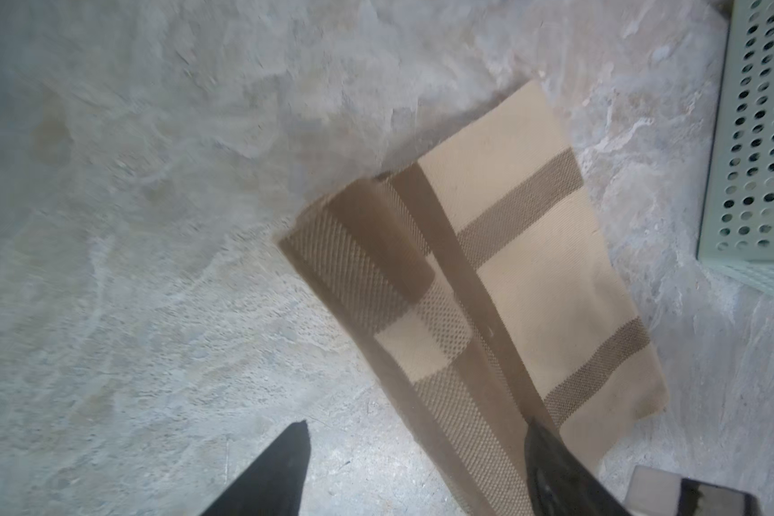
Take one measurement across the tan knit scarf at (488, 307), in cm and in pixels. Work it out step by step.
Real size: about 24.7 cm
Edge pixels: (409, 166), (563, 441)
Size in pixels = sqrt((563 - 409)^2 + (441 - 166)^2) = 315 px
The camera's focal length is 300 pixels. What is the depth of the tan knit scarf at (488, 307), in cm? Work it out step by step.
Depth = focal length * real size / size in pixels = 300 * 24.7 / 315 = 23.5 cm
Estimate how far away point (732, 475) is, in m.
0.354
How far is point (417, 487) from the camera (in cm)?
21.0
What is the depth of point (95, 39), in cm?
15.0
